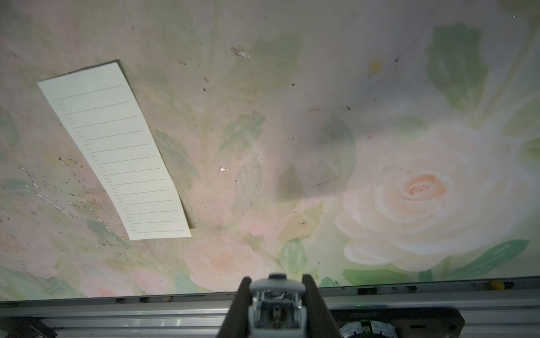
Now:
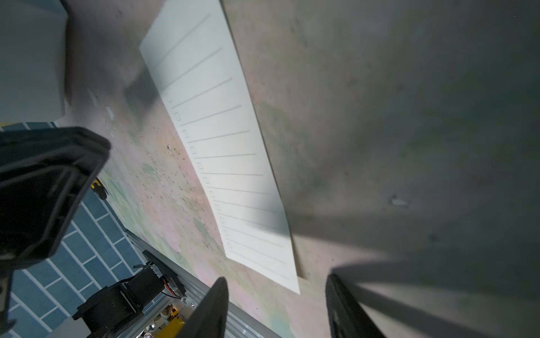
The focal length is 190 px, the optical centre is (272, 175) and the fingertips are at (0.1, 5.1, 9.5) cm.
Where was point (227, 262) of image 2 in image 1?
[129, 250]
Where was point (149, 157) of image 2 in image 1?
[21, 170]
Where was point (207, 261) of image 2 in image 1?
[102, 263]
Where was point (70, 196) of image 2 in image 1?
out of view
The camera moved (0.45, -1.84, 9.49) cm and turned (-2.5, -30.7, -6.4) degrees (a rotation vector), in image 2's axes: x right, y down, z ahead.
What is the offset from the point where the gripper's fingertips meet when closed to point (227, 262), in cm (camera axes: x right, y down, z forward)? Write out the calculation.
In image 1: (129, 250)
Lens distortion: small
With the camera's turn undone = (129, 250) rotated by (2.5, 30.7, 6.4) degrees = (247, 219)
Parallax in y = 219 - 262 = -43 px
Pixels from centre = 219 - 175 = 44 px
Depth = (focal length * move down - pixels from centre * move ahead) / parallax = (190 * (-1.84) - 44 * 9.49) / (-43) = (-349.6 - 417.56) / (-43) = -767.16 / (-43) = 17.8 cm
Right of the camera ~ -4.3 cm
Down from the camera ~ 7.7 cm
Offset = (right, down, depth) - fingertips = (-4.3, 7.7, 17.8) - (0.1, 5.1, 9.5) = (-4.4, 2.6, 8.3) cm
Would closing now pinch that exact spot? no
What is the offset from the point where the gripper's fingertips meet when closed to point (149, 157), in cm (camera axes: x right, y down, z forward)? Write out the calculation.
In image 1: (21, 170)
Lens distortion: small
With the camera's turn undone = (21, 170) rotated by (2.5, 30.7, 6.4) degrees = (196, 151)
Parallax in x = 196 - 149 = 47 px
Pixels from centre = 196 - 272 = -76 px
Depth = (focal length * move right - pixels from centre * move ahead) / parallax = (190 * 0.45 - (-76) * 9.49) / 47 = (85.5 - (-721.24)) / 47 = 806.74 / 47 = 17.2 cm
Right of the camera = (x - centre x) * depth / focal length = (149 - 272) * 17.2 / 190 = -11.1 cm
Down from the camera = (y - centre y) * depth / focal length = (157 - 175) * 17.2 / 190 = -1.6 cm
Offset = (right, down, depth) - fingertips = (-11.1, -1.6, 17.2) - (0.1, 5.1, 9.5) = (-11.2, -6.7, 7.7) cm
Would closing now pinch that exact spot? no
